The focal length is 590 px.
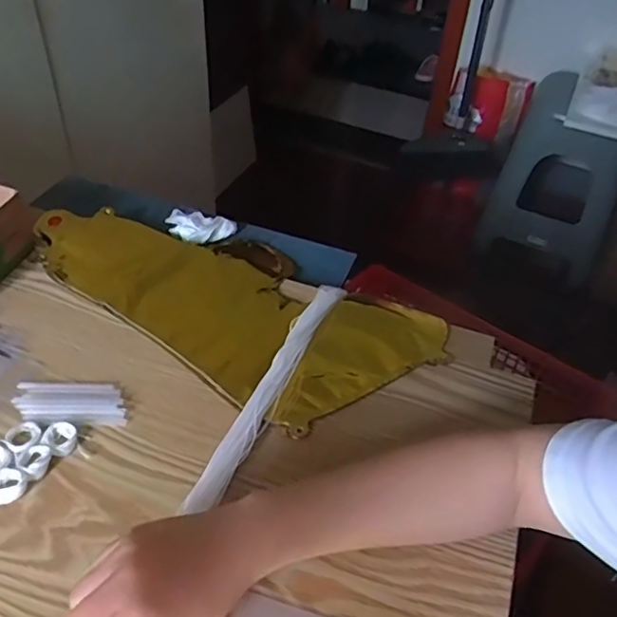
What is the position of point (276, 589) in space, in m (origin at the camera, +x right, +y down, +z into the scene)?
(-0.021, 0.190, 0.401)

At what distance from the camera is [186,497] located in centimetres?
44.5

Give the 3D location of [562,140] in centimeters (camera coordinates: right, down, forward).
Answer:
(87.2, -57.5, 204.2)

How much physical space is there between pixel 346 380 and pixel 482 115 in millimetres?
2043

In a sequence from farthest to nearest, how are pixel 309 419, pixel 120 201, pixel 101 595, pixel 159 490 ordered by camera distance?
pixel 120 201 > pixel 309 419 > pixel 159 490 > pixel 101 595

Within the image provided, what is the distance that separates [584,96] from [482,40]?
0.470 m

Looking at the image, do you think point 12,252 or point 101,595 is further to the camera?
point 12,252

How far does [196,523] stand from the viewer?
0.358m

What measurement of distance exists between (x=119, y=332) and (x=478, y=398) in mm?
342

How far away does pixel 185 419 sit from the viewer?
1.643 ft

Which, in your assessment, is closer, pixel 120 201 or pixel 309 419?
pixel 309 419

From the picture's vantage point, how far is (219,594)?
0.330 metres

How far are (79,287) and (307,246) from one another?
0.265 meters

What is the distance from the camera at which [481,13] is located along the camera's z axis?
6.674ft

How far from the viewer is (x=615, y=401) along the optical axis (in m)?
0.954

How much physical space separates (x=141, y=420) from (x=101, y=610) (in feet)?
0.619

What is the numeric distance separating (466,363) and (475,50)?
2.089 m

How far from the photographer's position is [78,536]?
0.421m

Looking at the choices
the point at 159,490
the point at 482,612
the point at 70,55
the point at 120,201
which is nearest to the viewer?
the point at 482,612

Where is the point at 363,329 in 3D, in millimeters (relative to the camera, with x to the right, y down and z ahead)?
(53, 21, 581)

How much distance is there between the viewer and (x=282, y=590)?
40.1 centimetres

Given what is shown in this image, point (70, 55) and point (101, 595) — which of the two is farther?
point (70, 55)

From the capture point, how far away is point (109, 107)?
1642 mm
